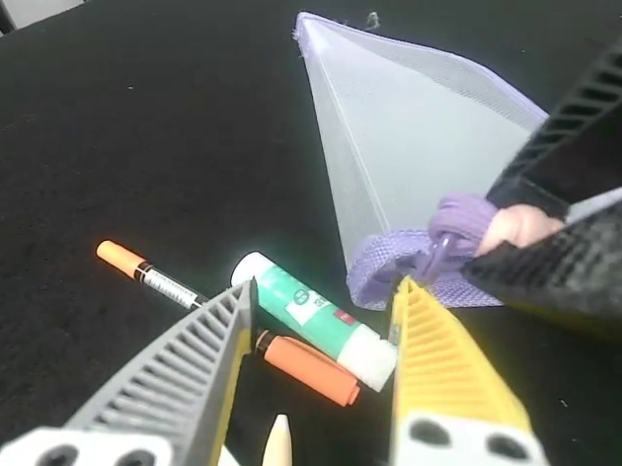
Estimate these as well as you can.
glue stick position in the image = column 313, row 314
